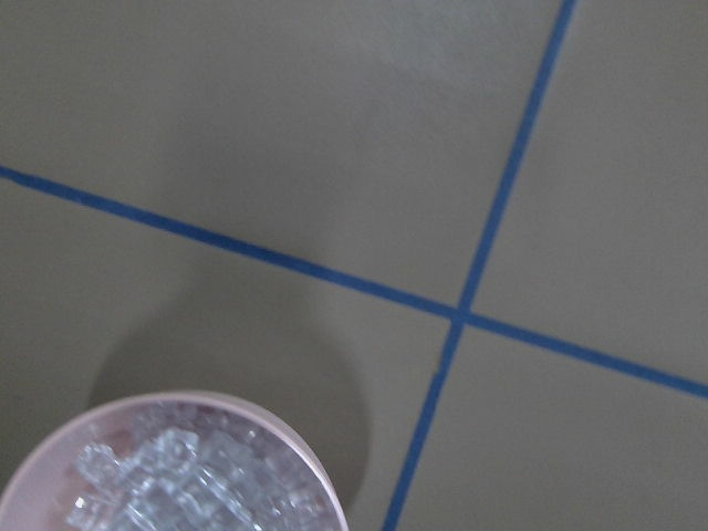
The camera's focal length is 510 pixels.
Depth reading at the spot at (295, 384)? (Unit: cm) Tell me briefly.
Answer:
Around 37.4 centimetres.
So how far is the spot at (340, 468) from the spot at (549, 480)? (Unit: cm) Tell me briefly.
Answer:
Roughly 15.4 centimetres.
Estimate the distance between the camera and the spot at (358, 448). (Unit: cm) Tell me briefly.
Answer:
The spot at (358, 448) sits about 37.5 centimetres away.
